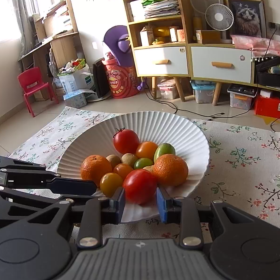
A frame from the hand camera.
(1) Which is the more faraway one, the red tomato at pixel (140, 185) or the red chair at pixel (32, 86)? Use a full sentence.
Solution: Comparing how far the red tomato at pixel (140, 185) and the red chair at pixel (32, 86) are from the camera, the farther is the red chair.
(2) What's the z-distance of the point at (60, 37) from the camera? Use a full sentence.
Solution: Along the camera's viewing axis, the point at (60, 37) is 1378 mm out.
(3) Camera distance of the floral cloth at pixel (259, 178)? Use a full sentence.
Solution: Relative to the camera, the floral cloth at pixel (259, 178) sits at a depth of 191 mm.
